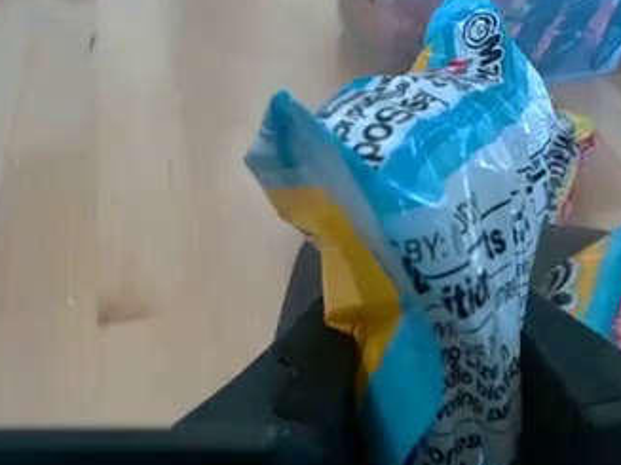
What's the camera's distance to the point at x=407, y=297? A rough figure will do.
About 3 inches.
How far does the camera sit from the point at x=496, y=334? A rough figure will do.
About 3 inches.
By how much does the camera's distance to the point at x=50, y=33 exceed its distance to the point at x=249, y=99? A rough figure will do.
About 3 inches.
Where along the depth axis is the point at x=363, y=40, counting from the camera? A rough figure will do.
About 16 inches.
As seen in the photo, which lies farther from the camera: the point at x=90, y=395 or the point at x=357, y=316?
The point at x=90, y=395.
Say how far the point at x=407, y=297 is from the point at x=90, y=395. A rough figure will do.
About 8 inches.
